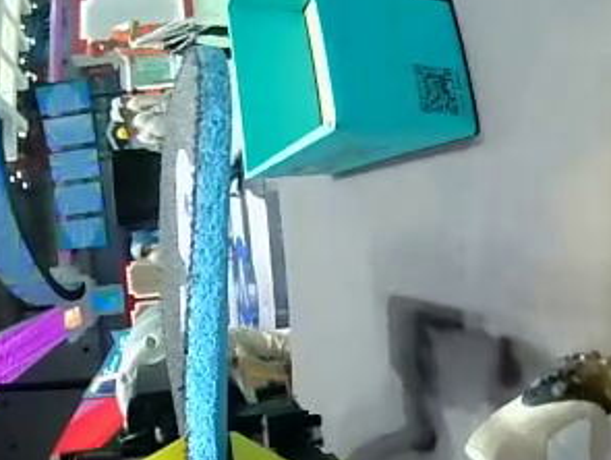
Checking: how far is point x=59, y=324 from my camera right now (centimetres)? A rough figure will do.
It's about 753 cm away.
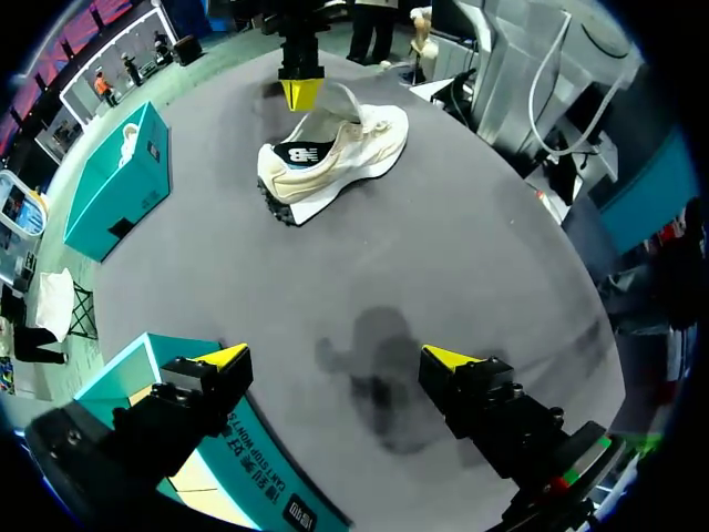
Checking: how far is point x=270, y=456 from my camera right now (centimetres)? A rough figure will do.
It's about 21 cm away.
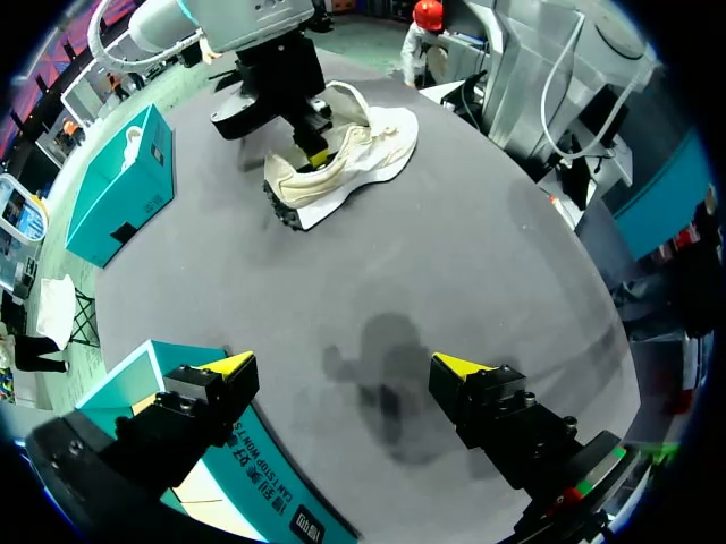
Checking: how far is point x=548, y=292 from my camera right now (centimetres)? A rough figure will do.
It's about 29 cm away.
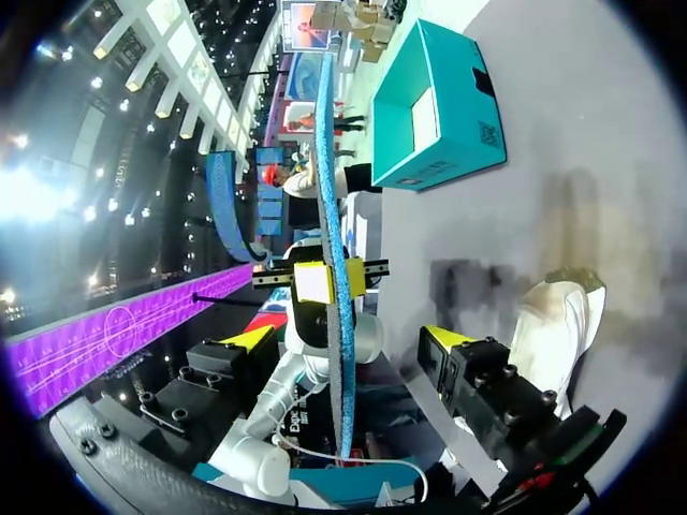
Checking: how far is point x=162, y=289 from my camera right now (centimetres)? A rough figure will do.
It's about 502 cm away.
